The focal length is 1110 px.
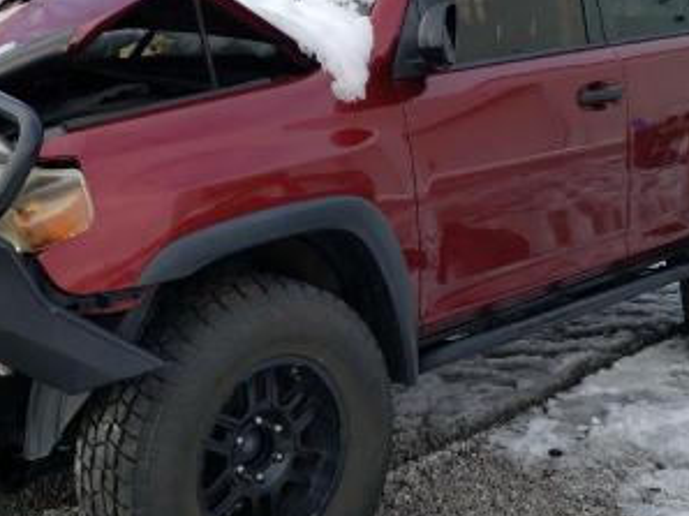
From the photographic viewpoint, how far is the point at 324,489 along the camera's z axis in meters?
2.82

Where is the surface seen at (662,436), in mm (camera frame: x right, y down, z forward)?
(1058, 590, 3733)

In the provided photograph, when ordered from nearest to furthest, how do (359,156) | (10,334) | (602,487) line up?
(10,334) < (359,156) < (602,487)

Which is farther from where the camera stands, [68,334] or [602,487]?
[602,487]

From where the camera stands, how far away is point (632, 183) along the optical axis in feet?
12.3

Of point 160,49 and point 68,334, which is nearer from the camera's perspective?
point 68,334

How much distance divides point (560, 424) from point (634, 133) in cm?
103

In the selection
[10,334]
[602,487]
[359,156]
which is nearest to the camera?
[10,334]

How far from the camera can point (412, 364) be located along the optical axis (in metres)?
3.03

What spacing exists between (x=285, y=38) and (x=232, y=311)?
736mm

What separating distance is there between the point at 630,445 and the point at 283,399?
1462mm

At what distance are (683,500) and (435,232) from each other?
1.09 m

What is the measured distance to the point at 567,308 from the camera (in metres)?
3.63

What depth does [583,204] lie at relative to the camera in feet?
11.7

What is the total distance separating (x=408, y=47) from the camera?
2993mm

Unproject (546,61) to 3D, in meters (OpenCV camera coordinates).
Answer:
(0.63, -0.62, 3.45)

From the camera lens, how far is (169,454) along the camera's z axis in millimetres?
2450

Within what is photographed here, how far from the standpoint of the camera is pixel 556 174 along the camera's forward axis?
3.44m

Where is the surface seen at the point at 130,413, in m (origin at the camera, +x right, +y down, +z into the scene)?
(-0.47, 0.34, 2.46)

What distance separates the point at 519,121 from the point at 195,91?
1.02 metres

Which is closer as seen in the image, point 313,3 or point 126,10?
point 126,10

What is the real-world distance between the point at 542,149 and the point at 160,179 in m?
1.37

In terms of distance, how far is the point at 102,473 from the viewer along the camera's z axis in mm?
2467
